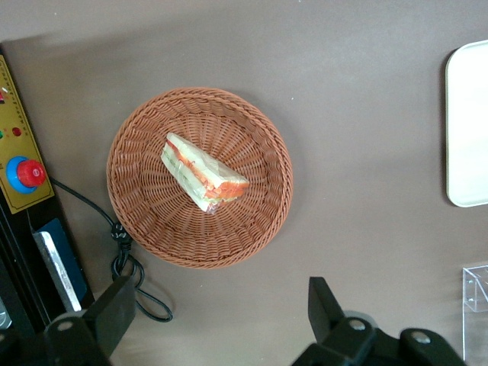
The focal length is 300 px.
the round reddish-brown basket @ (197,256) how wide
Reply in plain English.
roughly 28.8 centimetres
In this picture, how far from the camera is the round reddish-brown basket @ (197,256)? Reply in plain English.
It's about 50.9 centimetres away.
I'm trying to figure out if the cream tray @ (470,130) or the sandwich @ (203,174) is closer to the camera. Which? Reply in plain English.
The sandwich sits closer.
